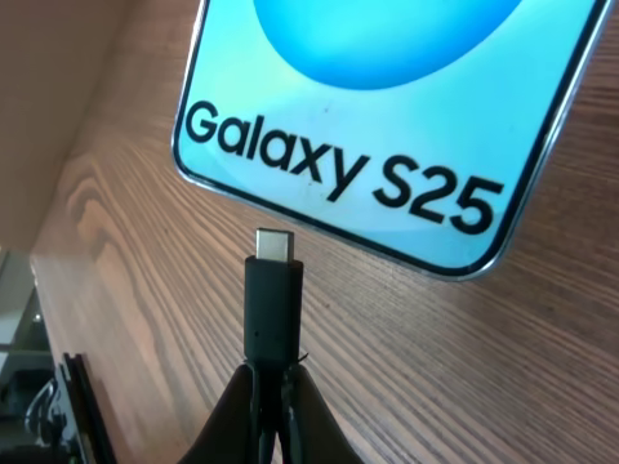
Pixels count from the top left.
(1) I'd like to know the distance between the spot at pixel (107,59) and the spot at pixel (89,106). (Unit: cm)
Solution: 8.4
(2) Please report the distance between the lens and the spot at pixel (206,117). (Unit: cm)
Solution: 8.8
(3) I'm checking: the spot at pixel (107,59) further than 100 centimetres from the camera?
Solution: no
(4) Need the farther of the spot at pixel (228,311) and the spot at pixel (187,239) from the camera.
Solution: spot at pixel (187,239)
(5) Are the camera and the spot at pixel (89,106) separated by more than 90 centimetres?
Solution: no
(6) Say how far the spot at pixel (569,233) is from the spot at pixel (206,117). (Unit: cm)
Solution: 14.3
